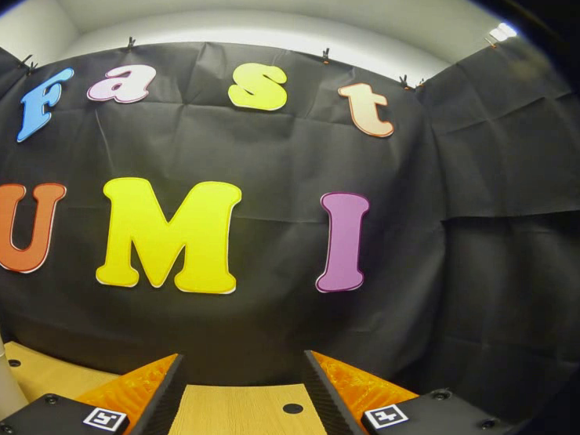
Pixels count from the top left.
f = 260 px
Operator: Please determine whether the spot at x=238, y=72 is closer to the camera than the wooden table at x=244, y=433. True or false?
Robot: false
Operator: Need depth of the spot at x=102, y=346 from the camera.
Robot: 452mm
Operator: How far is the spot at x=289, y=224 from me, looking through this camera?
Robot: 638mm
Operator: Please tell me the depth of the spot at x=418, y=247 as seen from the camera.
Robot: 756mm
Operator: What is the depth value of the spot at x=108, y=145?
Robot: 538mm
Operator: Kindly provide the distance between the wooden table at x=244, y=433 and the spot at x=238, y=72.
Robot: 1208mm
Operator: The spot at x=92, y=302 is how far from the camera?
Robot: 459mm
